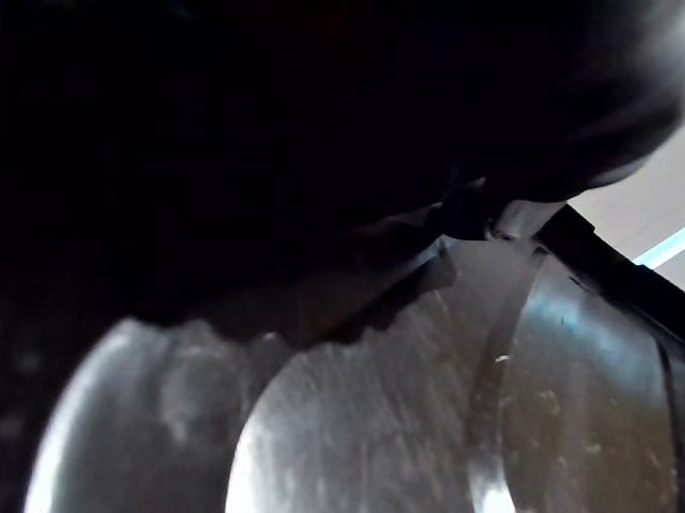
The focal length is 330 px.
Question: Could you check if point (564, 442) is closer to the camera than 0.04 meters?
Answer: No

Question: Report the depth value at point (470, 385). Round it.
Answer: 0.09 meters

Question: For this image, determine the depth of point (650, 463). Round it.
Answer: 0.10 meters

